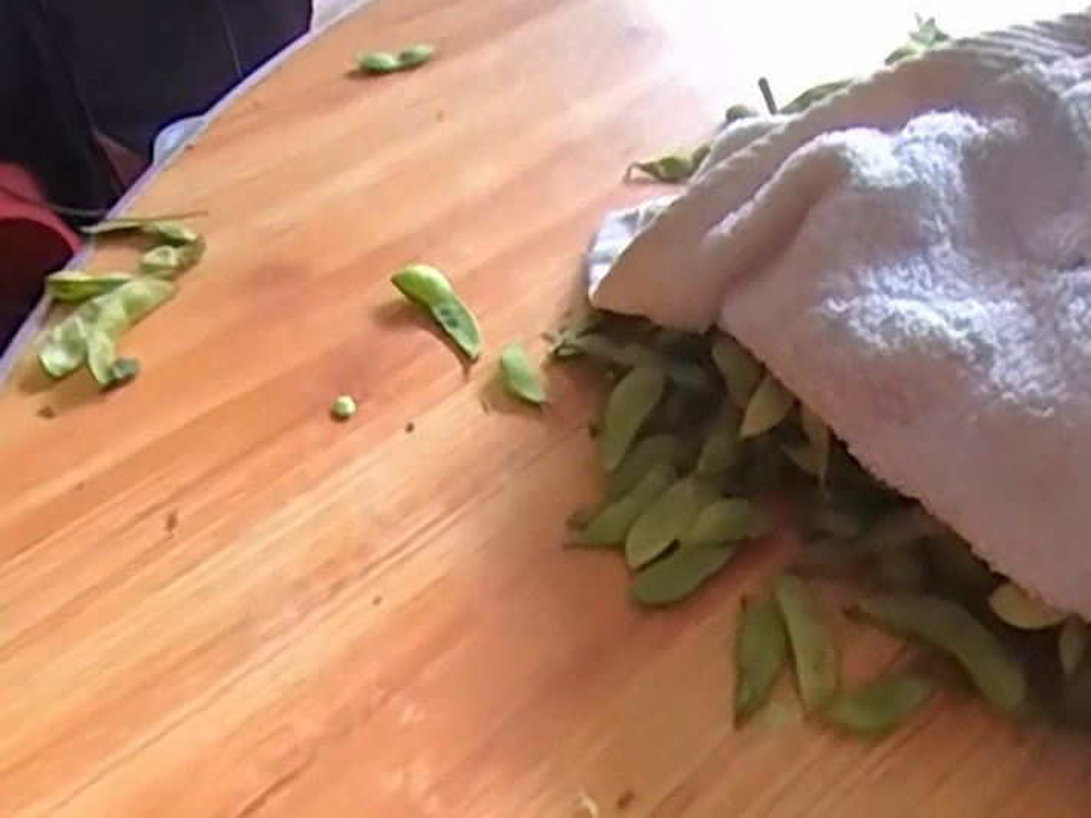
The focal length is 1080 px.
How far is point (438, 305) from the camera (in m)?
0.38
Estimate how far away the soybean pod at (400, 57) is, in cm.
50.6
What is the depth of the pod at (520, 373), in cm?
36.1
